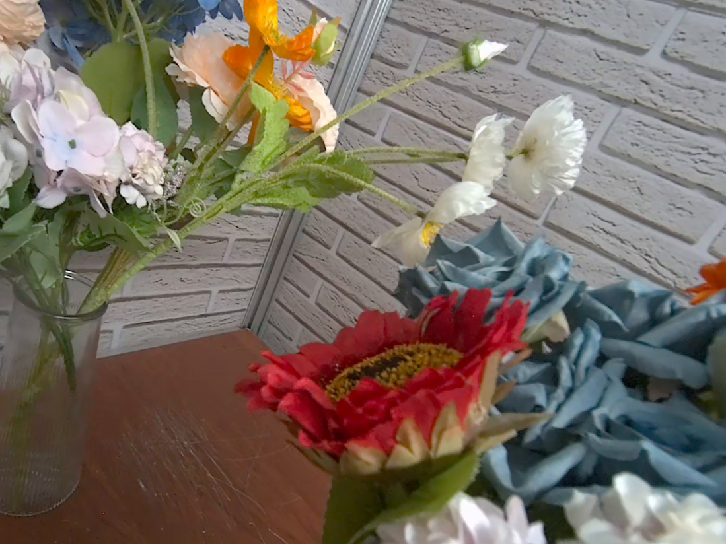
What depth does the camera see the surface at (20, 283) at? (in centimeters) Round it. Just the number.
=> 28
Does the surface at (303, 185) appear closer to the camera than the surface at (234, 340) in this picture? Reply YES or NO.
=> YES
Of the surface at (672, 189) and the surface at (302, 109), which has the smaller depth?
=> surface at (302, 109)
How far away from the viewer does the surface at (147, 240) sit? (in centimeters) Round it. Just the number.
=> 28
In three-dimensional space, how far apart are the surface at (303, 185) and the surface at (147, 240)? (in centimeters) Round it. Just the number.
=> 11
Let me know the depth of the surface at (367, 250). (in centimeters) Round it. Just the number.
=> 74
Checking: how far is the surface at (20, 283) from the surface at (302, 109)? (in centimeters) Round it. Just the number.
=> 23
